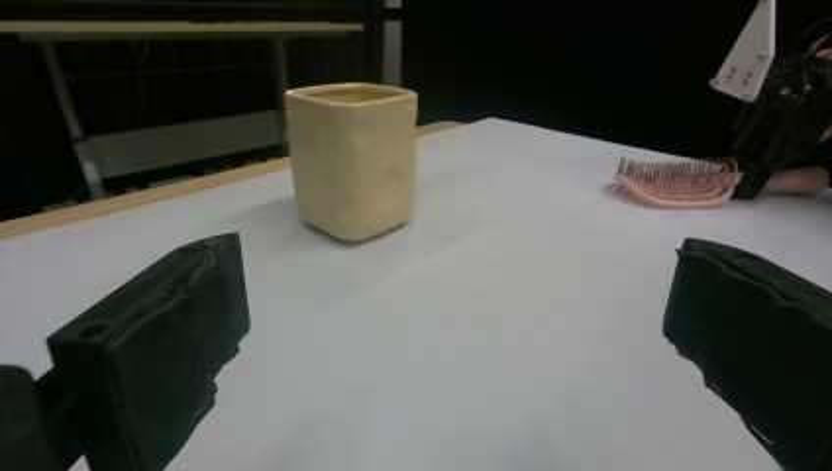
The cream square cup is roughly 4 in across.
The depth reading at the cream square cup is 11 in.
